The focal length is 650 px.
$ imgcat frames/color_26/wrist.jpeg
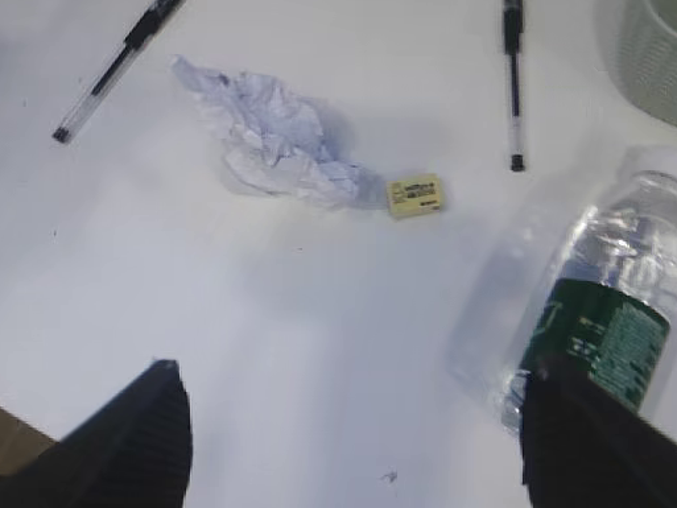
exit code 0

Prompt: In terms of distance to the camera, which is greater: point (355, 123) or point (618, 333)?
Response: Between point (355, 123) and point (618, 333), the greater distance from the camera belongs to point (355, 123).

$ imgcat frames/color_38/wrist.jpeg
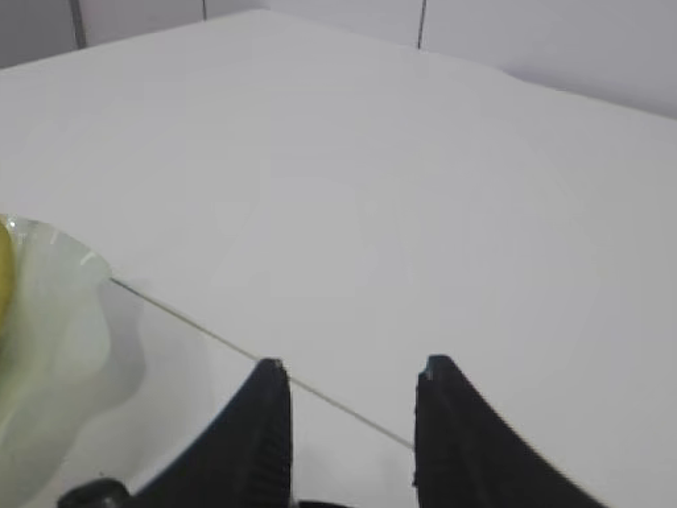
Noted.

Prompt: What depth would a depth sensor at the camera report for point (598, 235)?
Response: Point (598, 235) is at a depth of 50.3 cm.

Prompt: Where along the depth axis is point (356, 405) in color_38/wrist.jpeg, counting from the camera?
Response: Looking through the camera, point (356, 405) in color_38/wrist.jpeg is about 34.5 cm away.

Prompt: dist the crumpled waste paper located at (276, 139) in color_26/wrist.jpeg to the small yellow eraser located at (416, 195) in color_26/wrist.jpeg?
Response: The Euclidean distance from the crumpled waste paper located at (276, 139) in color_26/wrist.jpeg to the small yellow eraser located at (416, 195) in color_26/wrist.jpeg measures 9.2 cm.

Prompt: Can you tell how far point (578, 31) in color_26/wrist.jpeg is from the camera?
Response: In camera coordinates, point (578, 31) in color_26/wrist.jpeg has a depth of 42.6 cm.

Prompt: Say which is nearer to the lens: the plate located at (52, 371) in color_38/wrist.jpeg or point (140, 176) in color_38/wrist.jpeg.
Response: Between the plate located at (52, 371) in color_38/wrist.jpeg and point (140, 176) in color_38/wrist.jpeg, the one closer to the camera is the plate located at (52, 371) in color_38/wrist.jpeg.

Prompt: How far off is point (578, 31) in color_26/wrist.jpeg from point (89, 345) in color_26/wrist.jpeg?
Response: A string stretched from point (89, 345) in color_26/wrist.jpeg to point (578, 31) in color_26/wrist.jpeg would measure 37.2 cm.

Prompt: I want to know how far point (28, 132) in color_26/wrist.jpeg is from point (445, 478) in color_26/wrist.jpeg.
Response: The 3D distance between point (28, 132) in color_26/wrist.jpeg and point (445, 478) in color_26/wrist.jpeg comes to 35.0 cm.

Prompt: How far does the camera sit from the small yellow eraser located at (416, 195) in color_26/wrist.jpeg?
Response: The camera depth at the small yellow eraser located at (416, 195) in color_26/wrist.jpeg is 39.2 cm.

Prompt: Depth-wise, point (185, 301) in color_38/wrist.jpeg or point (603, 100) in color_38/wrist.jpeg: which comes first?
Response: Comparing point (185, 301) in color_38/wrist.jpeg with point (603, 100) in color_38/wrist.jpeg, the nearer to the camera is point (185, 301) in color_38/wrist.jpeg.

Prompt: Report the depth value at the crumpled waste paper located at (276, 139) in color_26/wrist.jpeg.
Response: The camera's distance to the crumpled waste paper located at (276, 139) in color_26/wrist.jpeg comes out to 36.3 cm.

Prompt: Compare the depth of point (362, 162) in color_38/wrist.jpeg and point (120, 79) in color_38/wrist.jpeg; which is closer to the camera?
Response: Between point (362, 162) in color_38/wrist.jpeg and point (120, 79) in color_38/wrist.jpeg, the one closer to the camera is point (362, 162) in color_38/wrist.jpeg.

